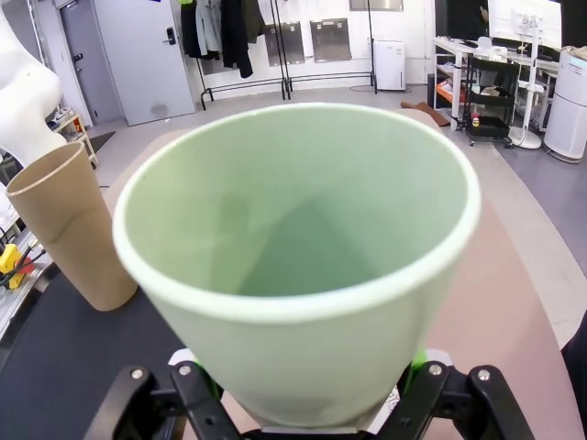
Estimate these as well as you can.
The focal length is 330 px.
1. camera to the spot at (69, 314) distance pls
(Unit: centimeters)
29.7 cm
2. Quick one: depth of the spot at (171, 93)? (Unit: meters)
3.558 m
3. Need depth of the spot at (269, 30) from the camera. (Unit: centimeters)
333.9 cm
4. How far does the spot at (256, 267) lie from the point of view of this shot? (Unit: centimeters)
12.8 cm
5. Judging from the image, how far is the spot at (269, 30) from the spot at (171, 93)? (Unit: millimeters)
1392 mm
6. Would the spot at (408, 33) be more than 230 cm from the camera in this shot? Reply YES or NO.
YES
